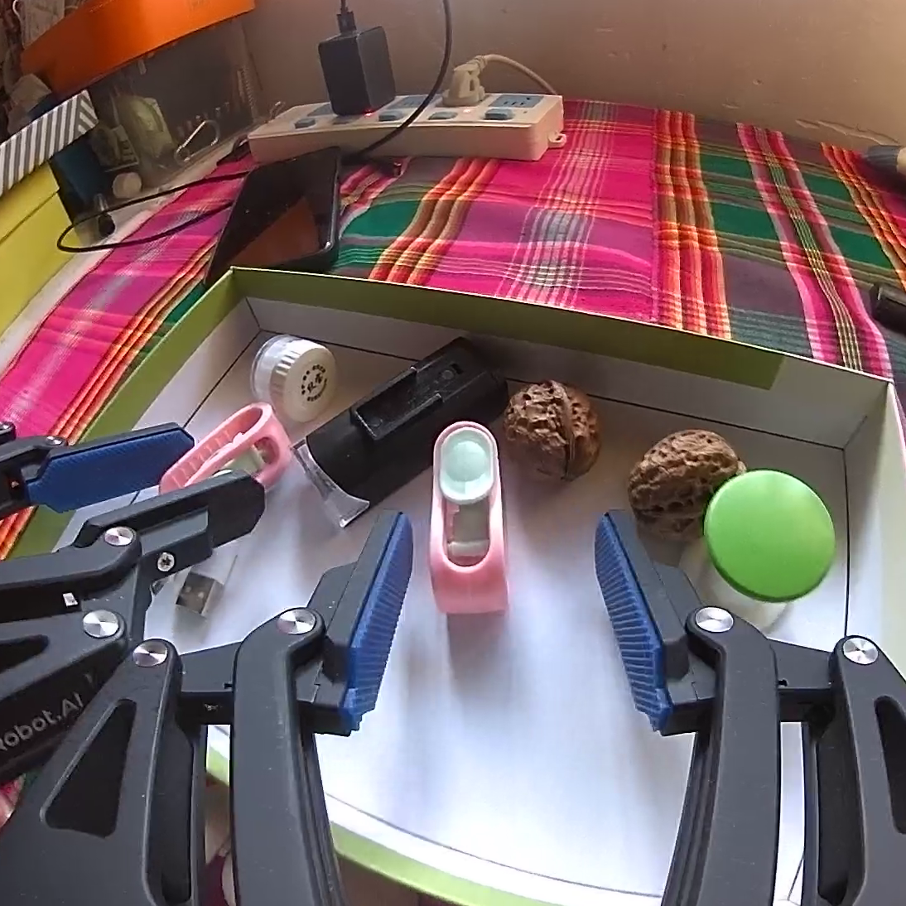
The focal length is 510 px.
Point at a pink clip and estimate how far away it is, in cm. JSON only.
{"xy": [468, 547], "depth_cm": 11.8}
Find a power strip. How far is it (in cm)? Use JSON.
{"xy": [509, 125], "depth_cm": 29.0}
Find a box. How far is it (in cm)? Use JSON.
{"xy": [504, 772], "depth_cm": 9.7}
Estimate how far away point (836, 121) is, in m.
0.34
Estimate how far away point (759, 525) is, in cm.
10.1
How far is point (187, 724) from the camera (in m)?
0.06
